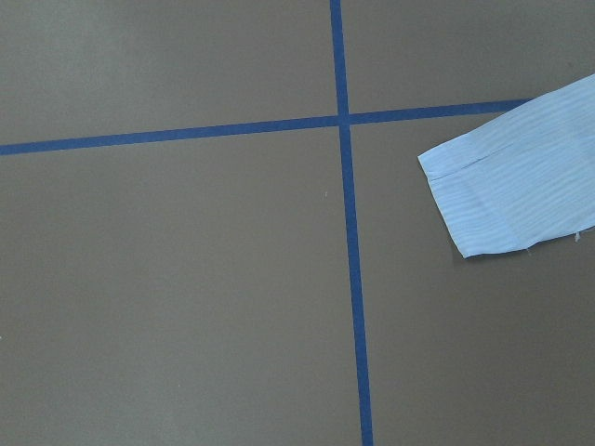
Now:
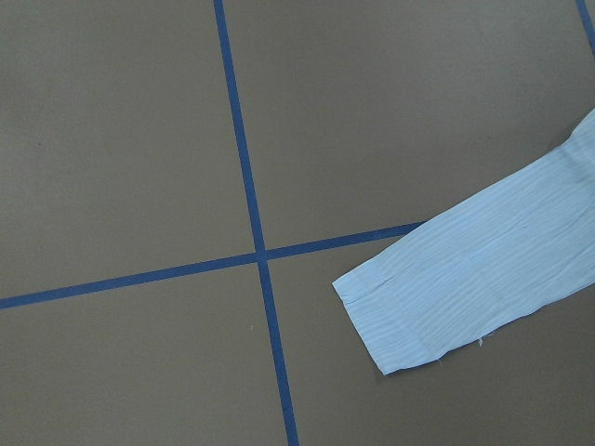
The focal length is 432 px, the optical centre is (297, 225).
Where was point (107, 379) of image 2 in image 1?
[174, 229]
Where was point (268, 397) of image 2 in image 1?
[336, 266]
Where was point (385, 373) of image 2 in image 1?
[465, 255]
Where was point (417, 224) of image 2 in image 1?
[524, 100]
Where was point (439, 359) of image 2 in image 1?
[528, 248]
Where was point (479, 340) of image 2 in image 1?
[575, 234]
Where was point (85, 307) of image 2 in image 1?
[156, 155]
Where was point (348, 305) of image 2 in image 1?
[432, 181]
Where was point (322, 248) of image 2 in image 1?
[411, 117]
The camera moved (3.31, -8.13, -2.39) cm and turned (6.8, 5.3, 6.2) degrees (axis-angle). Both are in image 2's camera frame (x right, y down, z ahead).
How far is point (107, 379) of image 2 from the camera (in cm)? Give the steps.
In image 1: (174, 229)
Lens distortion: small
With the camera's turn undone = (174, 229) rotated by (-6.8, -5.3, -6.2) degrees = (132, 298)
Disparity in y = 298 − 379 = -81 px
Pixels from centre = 298 − 225 = 73 px
Depth = (focal length × move down − pixels from centre × move ahead) ÷ disparity = (432 × (-8.13) − 73 × (-2.39)) ÷ (-81) = (-3512.16 − (-174.47)) ÷ (-81) = -3337.69 ÷ (-81) = 41.2 cm
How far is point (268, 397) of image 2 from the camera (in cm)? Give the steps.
In image 1: (336, 266)
Lens distortion: small
With the camera's turn undone = (336, 266) rotated by (-6.8, -5.3, -6.2) degrees = (303, 316)
Disparity in y = 316 − 397 = -81 px
Pixels from centre = 316 − 225 = 91 px
Depth = (focal length × move down − pixels from centre × move ahead) ÷ disparity = (432 × (-8.13) − 91 × (-2.39)) ÷ (-81) = (-3512.16 − (-217.49)) ÷ (-81) = -3294.67 ÷ (-81) = 40.7 cm
